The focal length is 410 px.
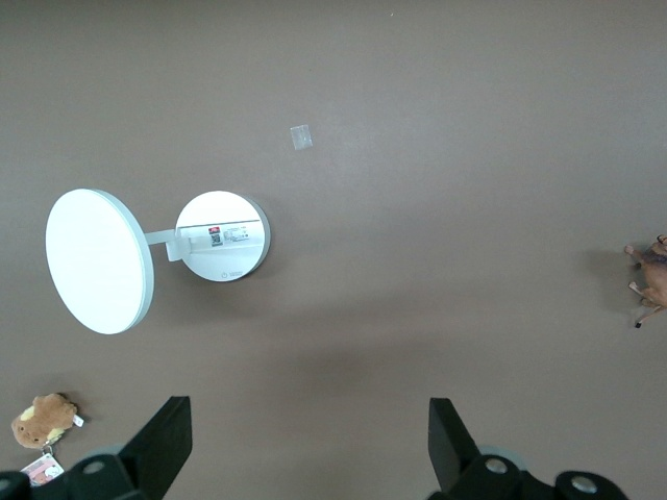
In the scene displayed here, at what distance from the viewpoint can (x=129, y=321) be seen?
0.312 meters

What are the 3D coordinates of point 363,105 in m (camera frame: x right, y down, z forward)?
(0.035, -0.195, 0.529)

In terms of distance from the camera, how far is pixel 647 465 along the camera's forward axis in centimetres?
56.3

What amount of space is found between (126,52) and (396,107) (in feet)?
1.201

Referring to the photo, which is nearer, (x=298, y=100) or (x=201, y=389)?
(x=298, y=100)

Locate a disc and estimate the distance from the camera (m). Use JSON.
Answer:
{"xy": [221, 238], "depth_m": 0.528}

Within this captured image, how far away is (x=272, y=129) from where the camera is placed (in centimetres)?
53.6

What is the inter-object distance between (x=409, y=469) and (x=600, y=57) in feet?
2.002

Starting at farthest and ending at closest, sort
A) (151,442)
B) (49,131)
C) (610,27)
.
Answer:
(49,131)
(610,27)
(151,442)

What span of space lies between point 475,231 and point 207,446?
488 millimetres

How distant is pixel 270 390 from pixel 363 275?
8.29 inches

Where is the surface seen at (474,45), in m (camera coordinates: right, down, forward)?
(0.177, -0.269, 0.515)

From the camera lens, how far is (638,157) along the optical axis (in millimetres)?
522

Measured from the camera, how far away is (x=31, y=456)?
0.599 metres

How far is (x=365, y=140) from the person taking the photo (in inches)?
20.99

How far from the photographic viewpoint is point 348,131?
0.533 metres

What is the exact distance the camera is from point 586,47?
510mm

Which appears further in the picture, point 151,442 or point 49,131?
point 49,131

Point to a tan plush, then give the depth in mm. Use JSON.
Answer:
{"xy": [41, 420], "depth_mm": 558}
